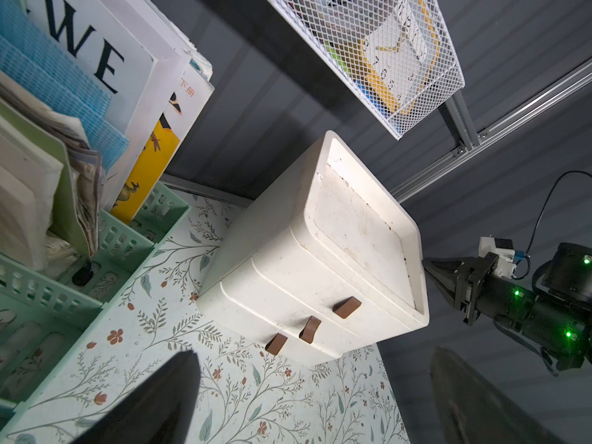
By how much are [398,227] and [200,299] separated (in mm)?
374

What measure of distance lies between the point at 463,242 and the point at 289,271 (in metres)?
0.546

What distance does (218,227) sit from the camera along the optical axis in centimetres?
50.8

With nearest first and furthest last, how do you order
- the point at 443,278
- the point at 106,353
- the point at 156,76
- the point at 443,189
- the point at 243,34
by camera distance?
the point at 156,76
the point at 106,353
the point at 243,34
the point at 443,278
the point at 443,189

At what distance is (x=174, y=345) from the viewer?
0.360 meters

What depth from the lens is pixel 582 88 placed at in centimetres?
50.4

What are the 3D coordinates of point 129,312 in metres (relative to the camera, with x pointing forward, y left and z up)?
(0.344, 0.219, -0.112)

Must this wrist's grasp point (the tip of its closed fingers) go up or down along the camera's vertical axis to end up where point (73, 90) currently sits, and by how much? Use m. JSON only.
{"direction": "up", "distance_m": 0.128}

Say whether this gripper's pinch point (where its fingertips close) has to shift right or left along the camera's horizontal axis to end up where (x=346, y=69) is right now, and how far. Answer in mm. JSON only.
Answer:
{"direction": "right", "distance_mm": 49}

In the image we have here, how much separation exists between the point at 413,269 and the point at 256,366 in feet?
1.027

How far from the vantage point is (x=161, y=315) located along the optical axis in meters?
0.368

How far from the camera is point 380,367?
0.646 meters

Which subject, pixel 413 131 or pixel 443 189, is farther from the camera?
pixel 443 189

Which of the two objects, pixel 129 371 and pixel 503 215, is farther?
pixel 503 215

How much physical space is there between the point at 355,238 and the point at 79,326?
345 mm

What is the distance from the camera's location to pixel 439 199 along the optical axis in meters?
0.687

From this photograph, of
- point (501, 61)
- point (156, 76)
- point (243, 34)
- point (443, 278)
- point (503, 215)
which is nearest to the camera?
point (156, 76)

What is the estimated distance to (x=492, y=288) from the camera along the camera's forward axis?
33.7 cm

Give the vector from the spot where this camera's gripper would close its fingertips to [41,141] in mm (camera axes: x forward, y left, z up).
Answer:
(39, 135, 89)

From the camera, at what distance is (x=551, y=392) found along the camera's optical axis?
48.0 cm

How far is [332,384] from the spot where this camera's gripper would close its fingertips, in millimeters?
501

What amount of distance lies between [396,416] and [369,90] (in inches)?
26.99

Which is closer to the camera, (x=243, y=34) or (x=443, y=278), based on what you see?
(x=243, y=34)

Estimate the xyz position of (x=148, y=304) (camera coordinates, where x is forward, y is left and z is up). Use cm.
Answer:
(36.3, 20.5, -10.8)

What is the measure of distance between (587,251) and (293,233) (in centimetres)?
35.3

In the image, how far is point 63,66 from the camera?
158 millimetres

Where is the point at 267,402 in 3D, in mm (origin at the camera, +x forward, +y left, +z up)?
(409, 45, -274)
